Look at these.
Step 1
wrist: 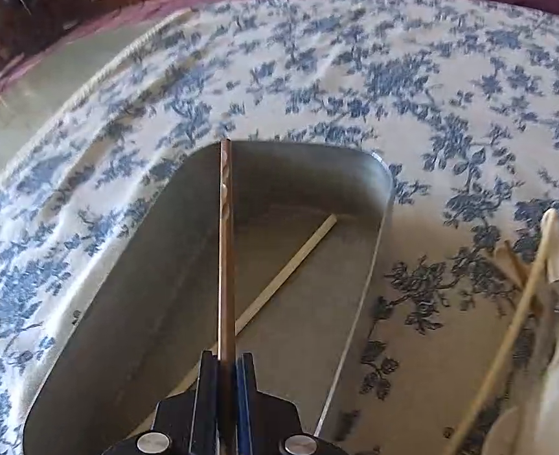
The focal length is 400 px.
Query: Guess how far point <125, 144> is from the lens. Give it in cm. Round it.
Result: 37 cm.
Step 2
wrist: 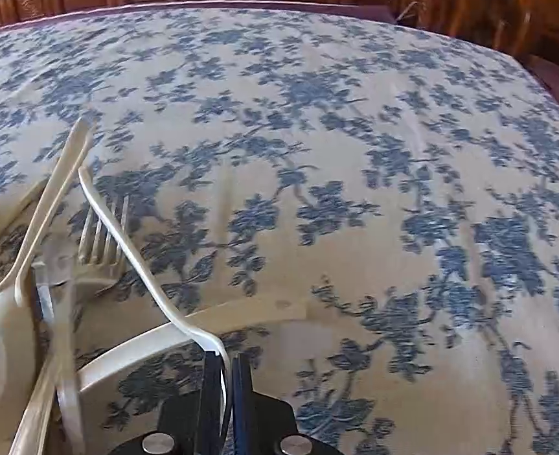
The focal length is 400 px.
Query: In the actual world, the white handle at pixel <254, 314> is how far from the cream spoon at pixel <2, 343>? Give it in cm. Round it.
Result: 10 cm.
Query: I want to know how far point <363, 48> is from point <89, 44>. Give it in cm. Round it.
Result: 35 cm.
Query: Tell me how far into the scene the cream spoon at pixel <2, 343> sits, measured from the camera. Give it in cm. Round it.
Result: 12 cm.
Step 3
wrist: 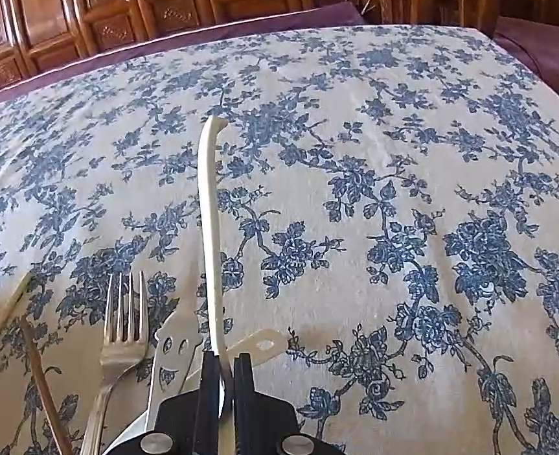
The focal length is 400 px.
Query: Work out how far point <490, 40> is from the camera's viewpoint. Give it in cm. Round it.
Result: 48 cm.
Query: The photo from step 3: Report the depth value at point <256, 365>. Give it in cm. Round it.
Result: 18 cm.
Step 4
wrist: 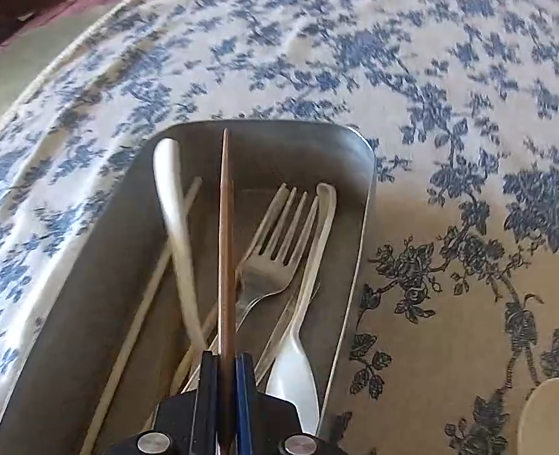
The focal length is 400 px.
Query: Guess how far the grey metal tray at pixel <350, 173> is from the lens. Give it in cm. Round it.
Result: 20 cm.
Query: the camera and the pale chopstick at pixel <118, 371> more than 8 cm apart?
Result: Yes.
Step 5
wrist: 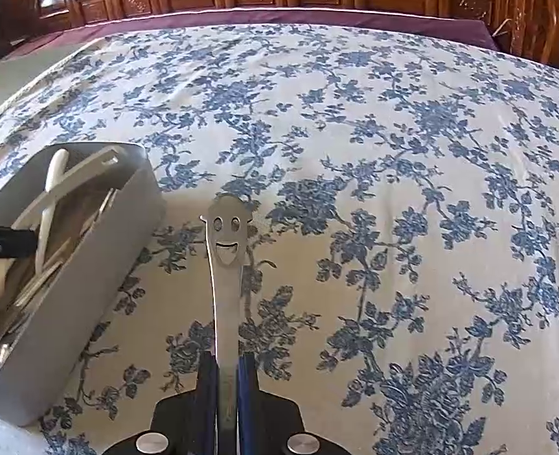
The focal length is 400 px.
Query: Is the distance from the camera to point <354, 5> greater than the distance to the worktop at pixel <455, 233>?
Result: Yes.
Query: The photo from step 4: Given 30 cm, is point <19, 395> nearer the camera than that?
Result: Yes.
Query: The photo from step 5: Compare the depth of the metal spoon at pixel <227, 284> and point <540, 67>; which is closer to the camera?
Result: The metal spoon at pixel <227, 284>.
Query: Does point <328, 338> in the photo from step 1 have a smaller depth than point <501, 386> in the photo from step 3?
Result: No.
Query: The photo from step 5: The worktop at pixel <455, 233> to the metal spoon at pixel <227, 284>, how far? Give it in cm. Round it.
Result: 20 cm.
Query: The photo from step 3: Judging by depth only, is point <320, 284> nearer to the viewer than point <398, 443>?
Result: No.
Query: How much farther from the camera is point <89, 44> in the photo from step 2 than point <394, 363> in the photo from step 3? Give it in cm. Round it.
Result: 28 cm.
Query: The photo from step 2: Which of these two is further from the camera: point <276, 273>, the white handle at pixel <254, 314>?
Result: Point <276, 273>.
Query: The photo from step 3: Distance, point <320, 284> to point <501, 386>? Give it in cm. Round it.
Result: 11 cm.
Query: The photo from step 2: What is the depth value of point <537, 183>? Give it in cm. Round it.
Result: 27 cm.
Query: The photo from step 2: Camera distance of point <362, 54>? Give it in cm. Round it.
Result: 42 cm.
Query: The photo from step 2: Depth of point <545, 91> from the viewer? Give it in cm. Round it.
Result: 44 cm.
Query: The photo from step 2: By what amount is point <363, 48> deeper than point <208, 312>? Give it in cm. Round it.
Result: 29 cm.
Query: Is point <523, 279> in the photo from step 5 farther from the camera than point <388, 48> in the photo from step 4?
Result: No.
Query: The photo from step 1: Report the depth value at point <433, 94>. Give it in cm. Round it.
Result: 33 cm.
